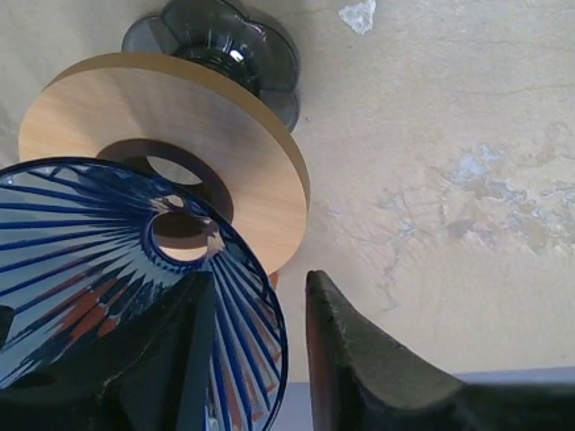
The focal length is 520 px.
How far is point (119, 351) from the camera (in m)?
0.085
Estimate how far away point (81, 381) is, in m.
0.069
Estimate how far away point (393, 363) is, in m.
0.081
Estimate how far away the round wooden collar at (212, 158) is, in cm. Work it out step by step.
Actual size ≈ 10.2 cm
Edge pixels: (51, 84), (307, 202)
Apparent size = √((307 - 51)² + (202 - 84)²) = 282 px
Depth = focal length × actual size / apparent size = 520 × 10.2 / 282 = 18.8 cm
